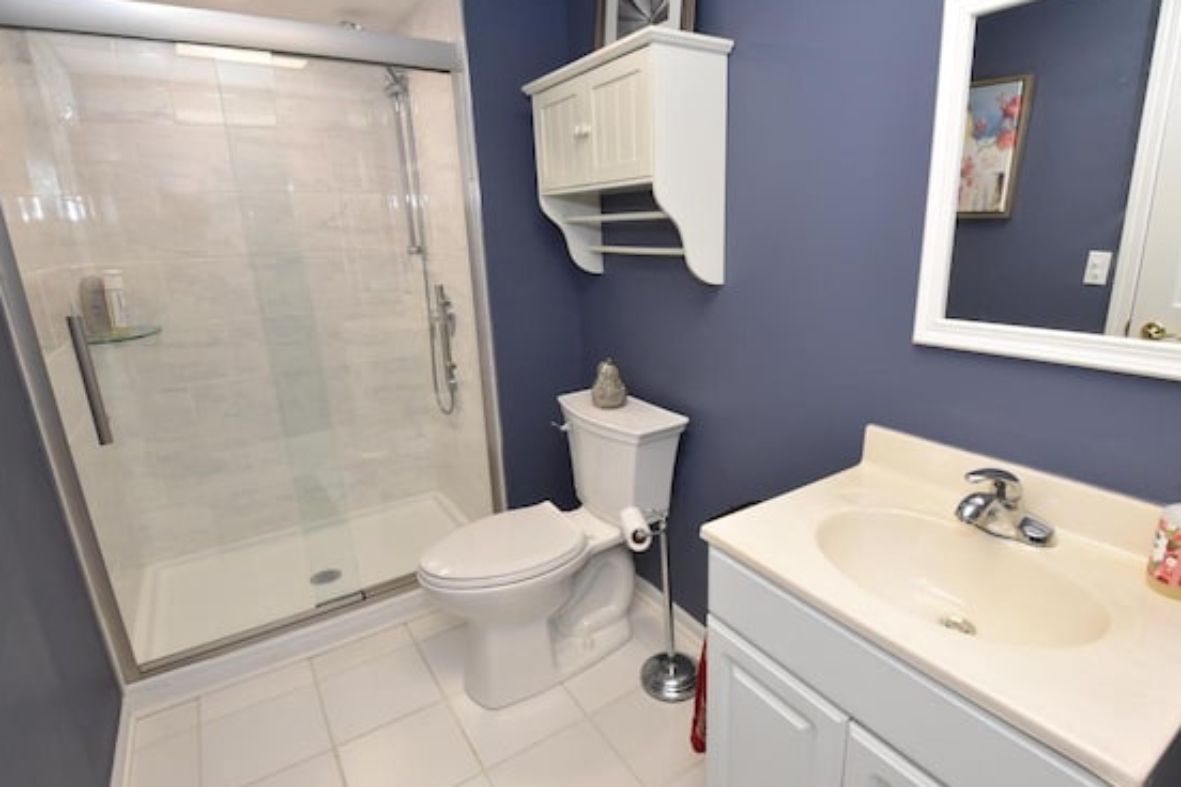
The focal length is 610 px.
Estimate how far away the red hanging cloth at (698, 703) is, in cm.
164.8
